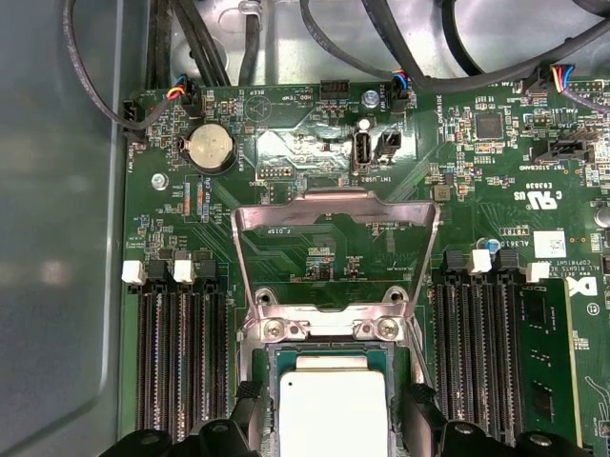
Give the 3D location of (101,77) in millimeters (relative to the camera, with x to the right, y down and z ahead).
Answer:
(-85, -65, 156)

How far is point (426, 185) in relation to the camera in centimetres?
16.4

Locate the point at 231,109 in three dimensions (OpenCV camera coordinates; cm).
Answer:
(-3.4, -5.7, 17.1)

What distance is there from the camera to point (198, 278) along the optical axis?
15.6cm

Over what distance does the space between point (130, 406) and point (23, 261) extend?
78 millimetres

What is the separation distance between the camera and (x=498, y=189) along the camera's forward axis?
0.534 feet

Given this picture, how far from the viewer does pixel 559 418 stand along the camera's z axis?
129mm

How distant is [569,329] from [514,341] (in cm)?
3.0

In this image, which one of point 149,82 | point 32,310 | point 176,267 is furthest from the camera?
point 149,82

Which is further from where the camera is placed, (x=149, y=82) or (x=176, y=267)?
(x=149, y=82)

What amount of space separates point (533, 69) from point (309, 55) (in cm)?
10.2

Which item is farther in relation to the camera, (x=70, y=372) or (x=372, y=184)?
(x=372, y=184)

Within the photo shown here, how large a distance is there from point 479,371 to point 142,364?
0.139m

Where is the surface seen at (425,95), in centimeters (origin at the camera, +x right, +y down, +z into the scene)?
(5.4, -6.2, 16.8)

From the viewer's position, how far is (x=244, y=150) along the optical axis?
168mm

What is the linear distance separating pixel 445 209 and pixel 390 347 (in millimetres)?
63

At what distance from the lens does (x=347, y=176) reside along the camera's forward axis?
0.166 metres

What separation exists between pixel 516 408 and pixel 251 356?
0.357ft

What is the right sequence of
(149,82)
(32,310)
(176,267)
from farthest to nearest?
(149,82)
(176,267)
(32,310)

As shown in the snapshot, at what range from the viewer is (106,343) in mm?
154

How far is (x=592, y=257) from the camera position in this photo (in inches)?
6.24

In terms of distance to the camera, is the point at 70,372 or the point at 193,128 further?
the point at 193,128

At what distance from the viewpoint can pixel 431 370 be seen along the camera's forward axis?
154 millimetres
